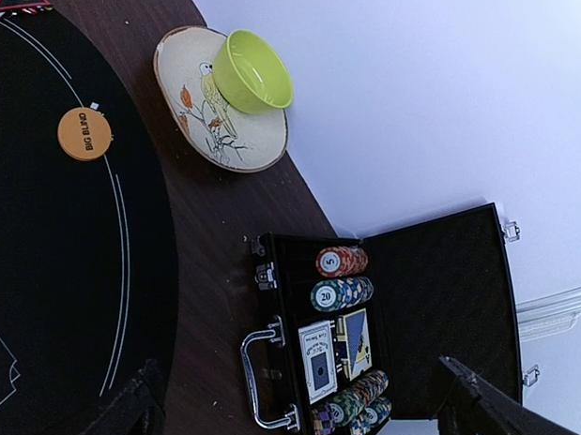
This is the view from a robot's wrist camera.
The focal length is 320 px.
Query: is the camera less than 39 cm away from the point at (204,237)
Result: Yes.
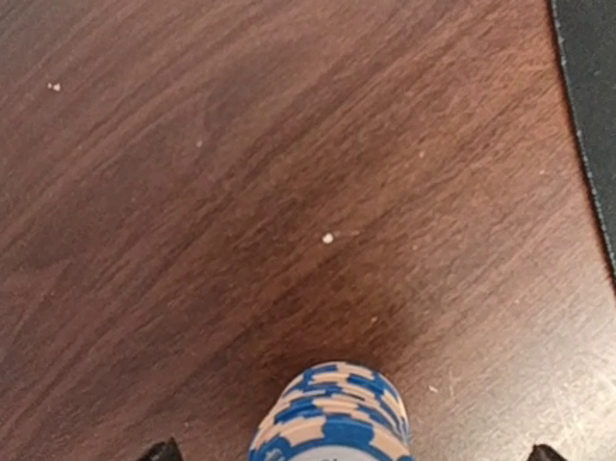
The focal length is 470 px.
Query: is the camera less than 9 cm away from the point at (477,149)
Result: No.
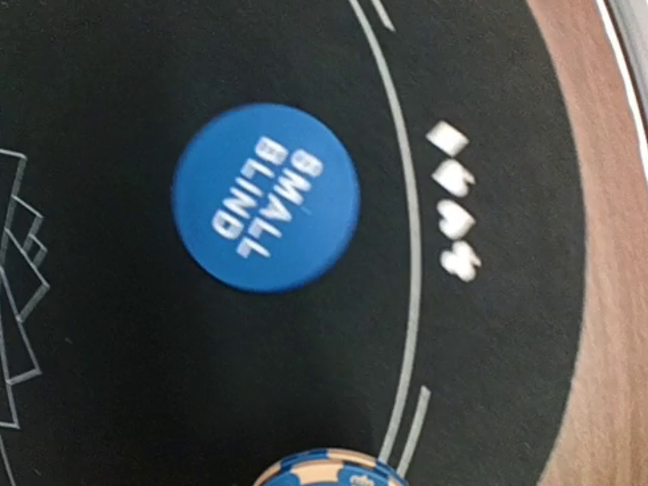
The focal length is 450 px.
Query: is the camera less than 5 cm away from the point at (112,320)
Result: No.
